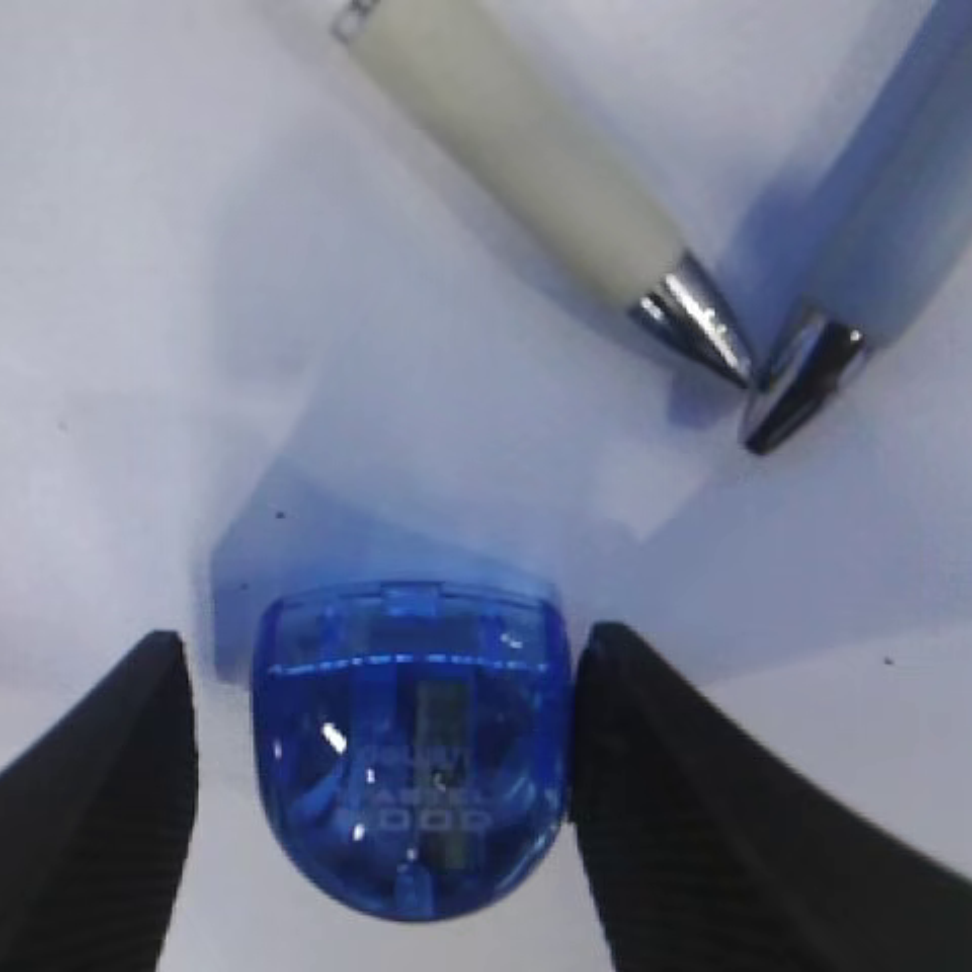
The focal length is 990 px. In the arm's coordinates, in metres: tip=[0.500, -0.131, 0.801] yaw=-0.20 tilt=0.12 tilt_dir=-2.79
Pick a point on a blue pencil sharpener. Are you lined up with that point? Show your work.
Blue pencil sharpener: pixel (410, 703)
Spot straight below the gripper: (375, 655)
Gap right in the image ≈ 0.005 m
Gap up in the image ≈ 0.005 m, after correcting for the viewing angle (in raw pixels, the point is below the landing spot)
Image right, in the arm's axes = (cos(yaw), sin(yaw)) = (cos(-0.20), sin(-0.20)) = (0.980, -0.199)
Image up, in the arm's axes = (-sin(yaw), cos(yaw)) = (0.199, 0.980)
Move = gap right × image right + gap up × image up = 0.005 × (0.980, -0.199) + 0.005 × (0.199, 0.980) = (0.006, 0.004) m
Target = tip + move = (0.500, -0.131) + (0.006, 0.004) = (0.506, -0.127) m
Distance to move = √(0.006² + 0.004²) = 0.007 m
Lined up (within 0.02 m)? 0.007 < 0.02, so yes
